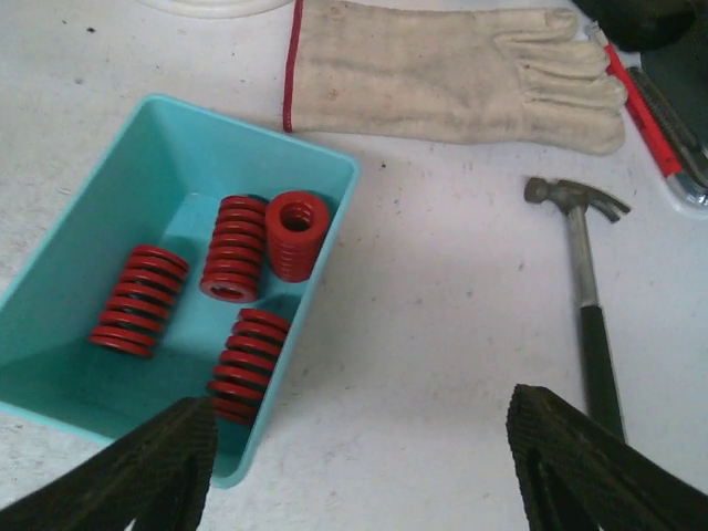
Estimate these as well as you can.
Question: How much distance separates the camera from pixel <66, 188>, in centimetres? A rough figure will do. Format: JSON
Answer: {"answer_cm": 25}

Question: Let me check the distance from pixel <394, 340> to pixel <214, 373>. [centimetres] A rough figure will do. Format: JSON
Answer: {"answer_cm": 10}

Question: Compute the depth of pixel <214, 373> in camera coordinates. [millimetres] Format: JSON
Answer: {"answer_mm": 199}

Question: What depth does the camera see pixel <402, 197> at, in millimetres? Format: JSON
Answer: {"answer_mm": 278}

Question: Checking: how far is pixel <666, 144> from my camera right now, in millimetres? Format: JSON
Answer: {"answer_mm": 312}

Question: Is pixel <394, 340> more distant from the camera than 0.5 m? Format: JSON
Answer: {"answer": false}

